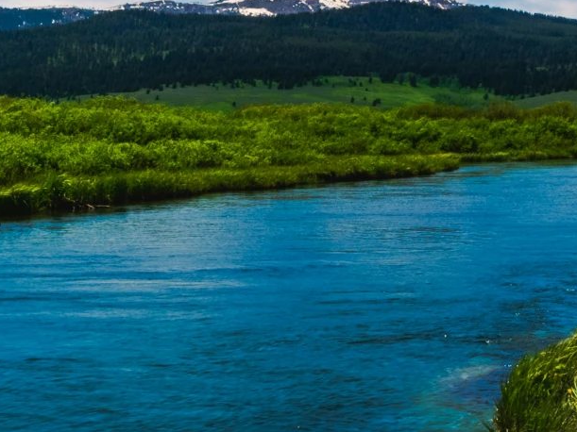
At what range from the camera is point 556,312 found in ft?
72.9

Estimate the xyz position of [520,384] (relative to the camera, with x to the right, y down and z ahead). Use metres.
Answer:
(2.09, 1.50, 12.33)

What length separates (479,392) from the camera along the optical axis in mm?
15767

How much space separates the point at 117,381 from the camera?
17180 mm

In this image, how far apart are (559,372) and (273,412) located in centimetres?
388

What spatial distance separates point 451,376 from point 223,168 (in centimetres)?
5839

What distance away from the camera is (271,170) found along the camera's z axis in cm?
7245

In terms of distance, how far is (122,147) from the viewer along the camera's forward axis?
75.3m

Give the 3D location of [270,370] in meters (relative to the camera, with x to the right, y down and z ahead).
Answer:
(-0.09, 1.88, 17.72)

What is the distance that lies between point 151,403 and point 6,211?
3163cm

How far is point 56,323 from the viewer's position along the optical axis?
22.4m

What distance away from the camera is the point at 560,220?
43.0 m

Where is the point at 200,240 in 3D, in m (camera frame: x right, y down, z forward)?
(-1.92, 0.61, 37.54)

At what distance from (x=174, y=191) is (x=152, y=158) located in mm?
19027

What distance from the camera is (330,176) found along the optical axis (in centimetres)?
7523

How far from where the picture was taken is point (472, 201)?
53.3 m
